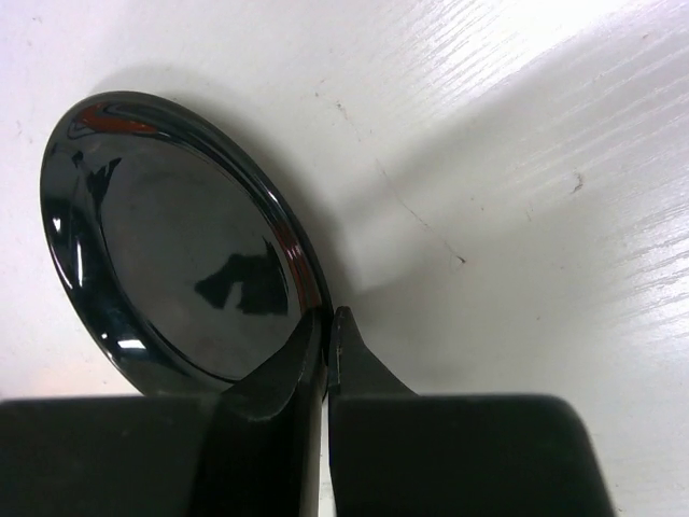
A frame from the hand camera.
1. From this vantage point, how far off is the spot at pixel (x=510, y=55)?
10.1 centimetres
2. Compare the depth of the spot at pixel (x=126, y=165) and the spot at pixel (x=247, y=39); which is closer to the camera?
the spot at pixel (x=247, y=39)
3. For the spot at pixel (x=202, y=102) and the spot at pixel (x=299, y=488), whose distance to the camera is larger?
the spot at pixel (x=202, y=102)
